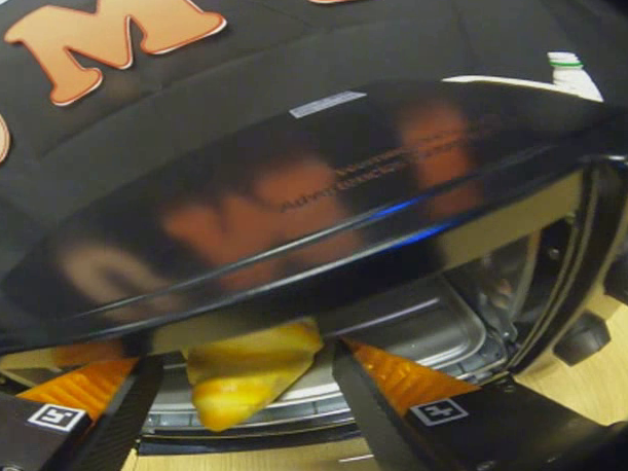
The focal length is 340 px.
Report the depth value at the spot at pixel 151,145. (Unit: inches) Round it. Maybe 23in.
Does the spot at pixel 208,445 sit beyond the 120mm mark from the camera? Yes
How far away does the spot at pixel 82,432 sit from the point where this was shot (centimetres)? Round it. 6cm or so.
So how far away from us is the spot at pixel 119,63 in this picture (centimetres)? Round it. Its depth is about 46cm.
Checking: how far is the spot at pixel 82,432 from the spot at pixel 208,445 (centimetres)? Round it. About 19cm apart.
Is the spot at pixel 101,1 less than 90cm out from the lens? Yes
